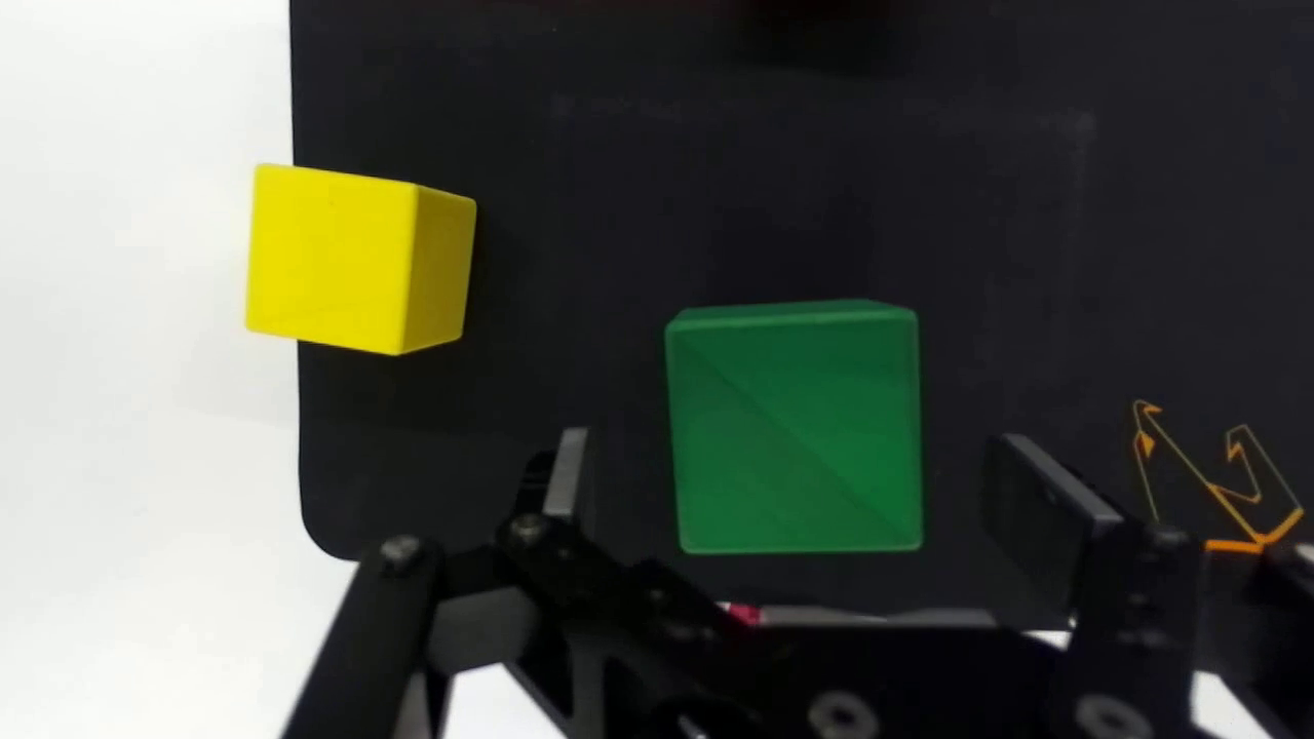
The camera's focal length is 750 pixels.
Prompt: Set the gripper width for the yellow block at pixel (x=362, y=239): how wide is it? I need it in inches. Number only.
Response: 2.6

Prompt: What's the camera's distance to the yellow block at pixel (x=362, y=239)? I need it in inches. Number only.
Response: 8.4

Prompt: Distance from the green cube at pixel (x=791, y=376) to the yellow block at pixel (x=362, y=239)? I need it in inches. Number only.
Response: 5.2

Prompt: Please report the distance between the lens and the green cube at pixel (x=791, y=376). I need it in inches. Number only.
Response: 6.1

